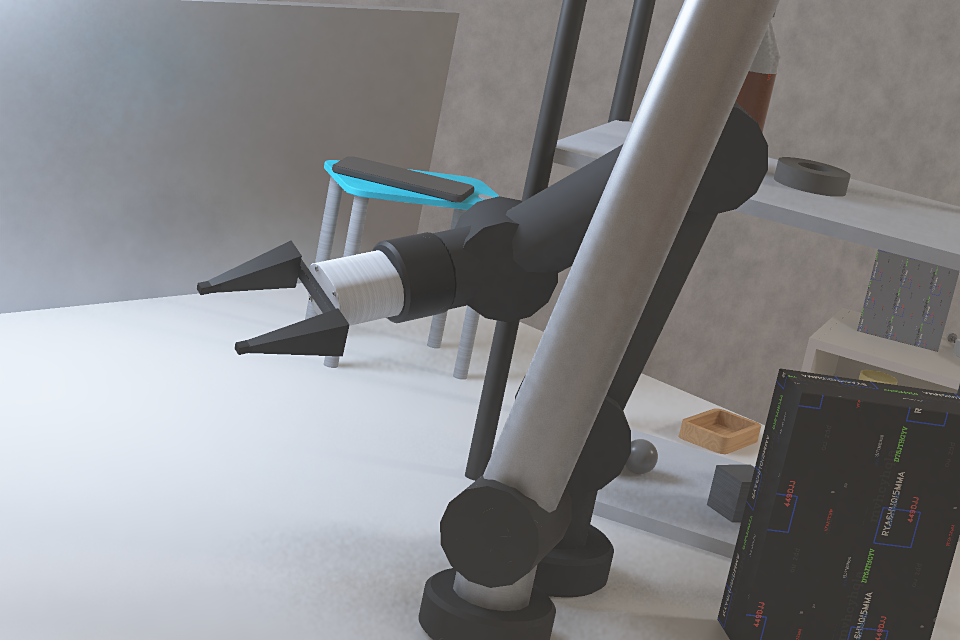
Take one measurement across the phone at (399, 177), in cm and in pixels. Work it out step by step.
Actual size ~ 15.0 cm
Endpoints: (337, 163), (469, 194)
Size in pixels = sqrt((469 - 337)**2 + (194 - 163)**2) = 136 px
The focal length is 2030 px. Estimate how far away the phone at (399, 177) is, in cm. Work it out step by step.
Distance from the camera = focal length * actual size / size in pixels = 2030 * 15.0 / 136 = 223.9 cm
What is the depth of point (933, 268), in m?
3.728
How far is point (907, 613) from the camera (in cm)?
170.0
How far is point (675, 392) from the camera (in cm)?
236.9
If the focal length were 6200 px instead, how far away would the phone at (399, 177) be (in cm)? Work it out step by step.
Distance from the camera = focal length * actual size / size in pixels = 6200 * 15.0 / 136 = 683.8 cm
